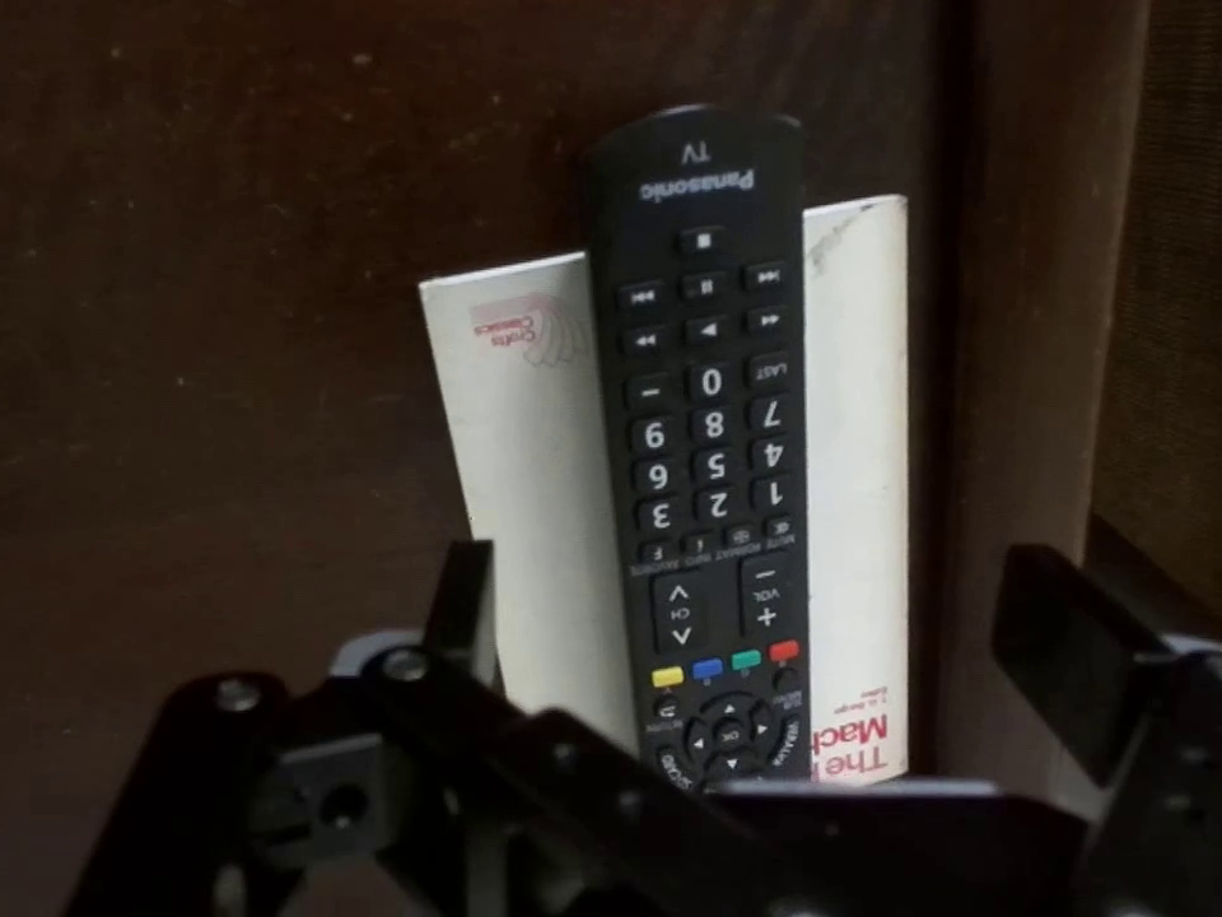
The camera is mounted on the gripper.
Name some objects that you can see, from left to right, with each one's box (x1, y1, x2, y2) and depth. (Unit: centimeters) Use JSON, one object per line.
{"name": "white book", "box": [420, 196, 908, 785], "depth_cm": 22.8}
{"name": "black remote control", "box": [584, 106, 810, 790], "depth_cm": 20.1}

